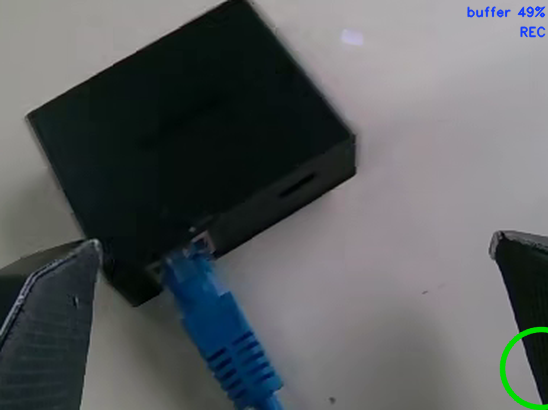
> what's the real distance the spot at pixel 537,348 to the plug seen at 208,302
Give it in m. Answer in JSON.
{"result_m": 0.057}
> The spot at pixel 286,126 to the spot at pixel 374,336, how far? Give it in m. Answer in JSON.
{"result_m": 0.047}
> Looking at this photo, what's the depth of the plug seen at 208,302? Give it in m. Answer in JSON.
{"result_m": 0.108}
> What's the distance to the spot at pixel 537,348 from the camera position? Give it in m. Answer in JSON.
{"result_m": 0.089}
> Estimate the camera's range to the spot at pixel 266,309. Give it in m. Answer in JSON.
{"result_m": 0.121}
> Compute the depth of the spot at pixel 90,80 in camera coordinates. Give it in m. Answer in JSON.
{"result_m": 0.127}
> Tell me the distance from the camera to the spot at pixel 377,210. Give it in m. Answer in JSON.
{"result_m": 0.129}
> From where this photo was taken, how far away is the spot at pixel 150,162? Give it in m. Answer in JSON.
{"result_m": 0.117}
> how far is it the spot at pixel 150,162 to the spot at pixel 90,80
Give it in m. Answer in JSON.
{"result_m": 0.026}
